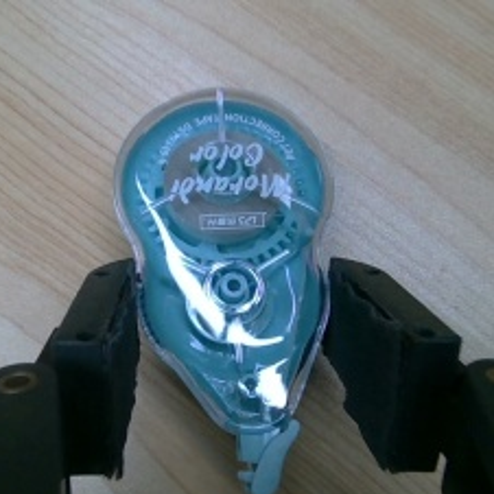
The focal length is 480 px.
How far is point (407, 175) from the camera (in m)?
0.127
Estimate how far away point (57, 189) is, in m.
0.130
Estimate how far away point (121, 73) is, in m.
0.136
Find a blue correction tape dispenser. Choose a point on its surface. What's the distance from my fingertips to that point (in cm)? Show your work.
Where the fingertips would meet: at (229, 289), depth: about 11.2 cm
Blue correction tape dispenser: at (221, 191), depth: about 8.8 cm
Forward = object depth - fingertip depth = 8.8 - 11.2 = -2.4 cm
Right of the fingertips: about -0.3 cm
Down from the fingertips: about -2.0 cm
Distance = sqrt(forward^2 + right^2 + down^2) = sqrt((-2.4)^2 + (-0.3)^2 + (-2.0)^2) = 3.1 cm
